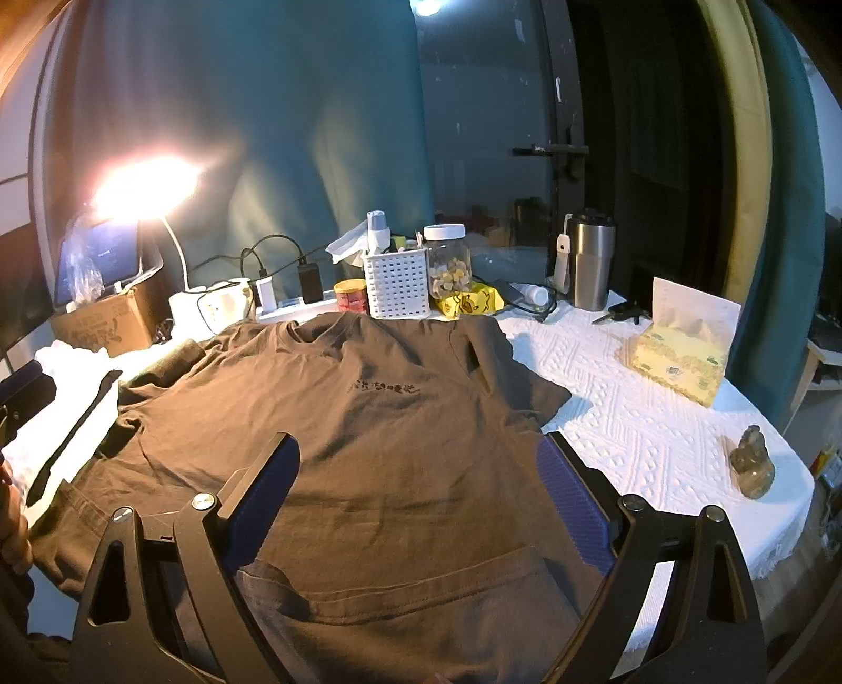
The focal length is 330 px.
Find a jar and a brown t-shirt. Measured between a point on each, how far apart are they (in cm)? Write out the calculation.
Jar: pixel (448, 258), depth: about 48.4 cm
Brown t-shirt: pixel (379, 437), depth: about 28.5 cm
Difference in the image plane: about 22.9 cm
Depth difference = 48.4 - 28.5 = 19.9 cm
Straight-line distance = sqrt(difference in the image plane^2 + depth difference^2) = sqrt(22.9^2 + 19.9^2) = 30.3 cm
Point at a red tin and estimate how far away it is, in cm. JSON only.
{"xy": [351, 295], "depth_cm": 51.1}
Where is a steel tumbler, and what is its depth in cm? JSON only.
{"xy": [592, 263], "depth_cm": 45.9}
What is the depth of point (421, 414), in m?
0.31
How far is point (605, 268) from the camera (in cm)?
45.7
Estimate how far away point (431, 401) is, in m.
0.32
